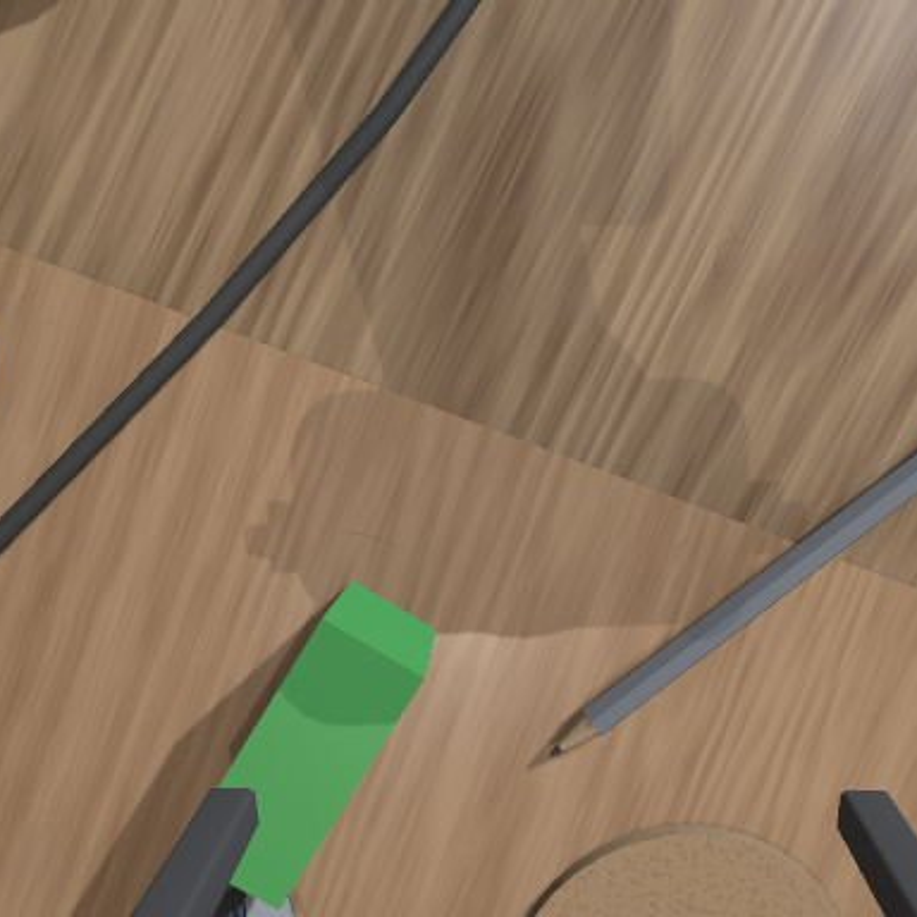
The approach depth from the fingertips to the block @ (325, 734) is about 36 millimeters.
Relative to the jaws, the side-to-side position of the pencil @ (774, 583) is 56 millimeters right.
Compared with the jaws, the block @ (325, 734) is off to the left.
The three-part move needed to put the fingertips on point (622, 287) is 19 millimeters right, 73 millimeters up and 89 millimeters forward.
